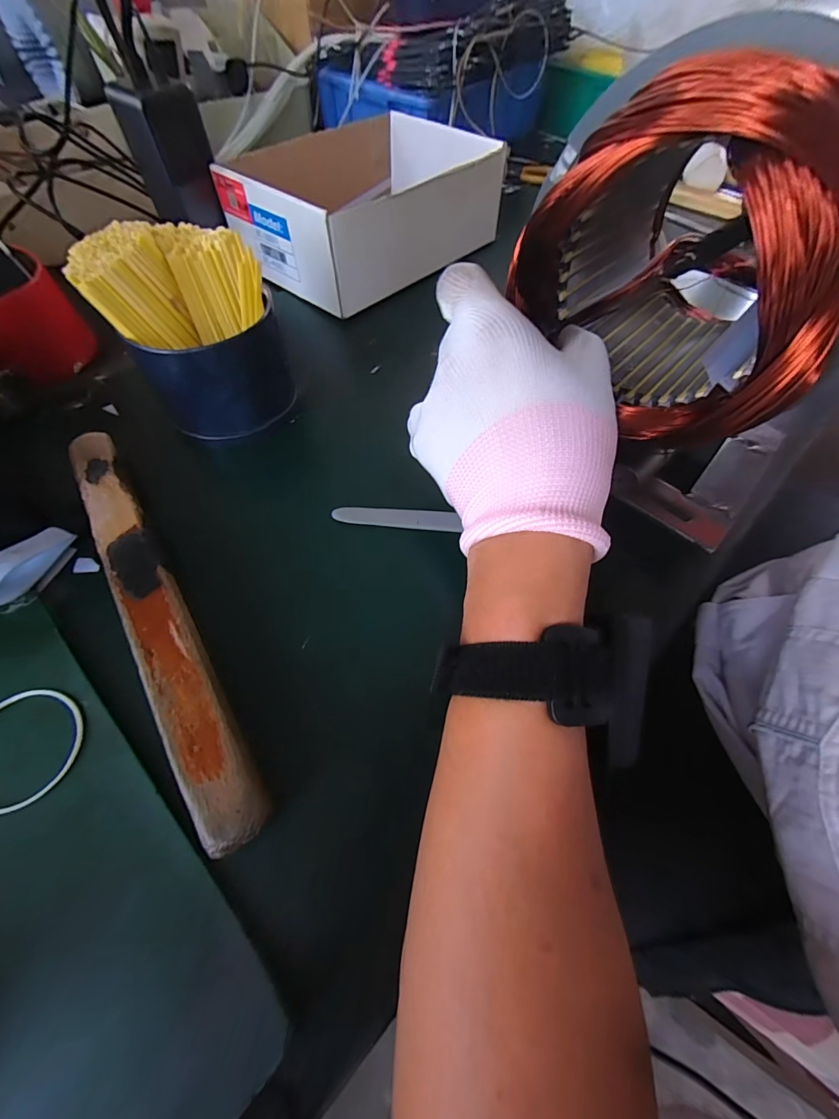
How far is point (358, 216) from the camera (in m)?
0.377
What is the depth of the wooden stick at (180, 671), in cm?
22.1
